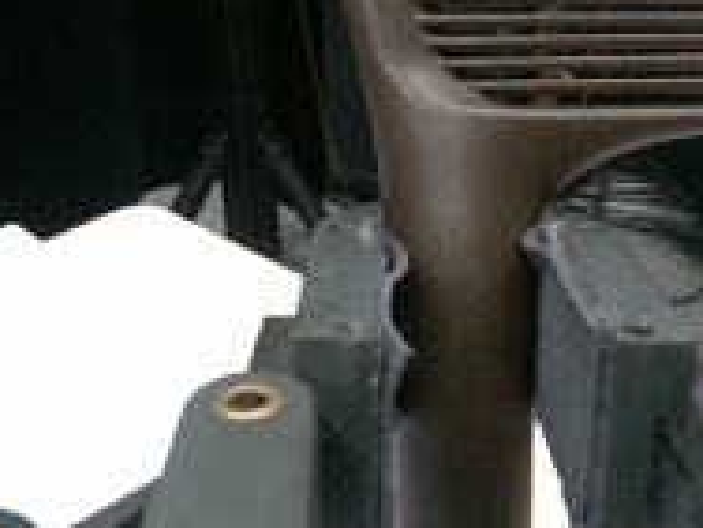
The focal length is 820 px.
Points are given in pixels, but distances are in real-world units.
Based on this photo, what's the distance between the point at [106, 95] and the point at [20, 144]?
~6.7 inches.

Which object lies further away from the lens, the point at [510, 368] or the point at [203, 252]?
The point at [203, 252].

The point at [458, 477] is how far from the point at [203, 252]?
~17.8 inches.

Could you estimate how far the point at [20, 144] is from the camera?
~50.2 inches.

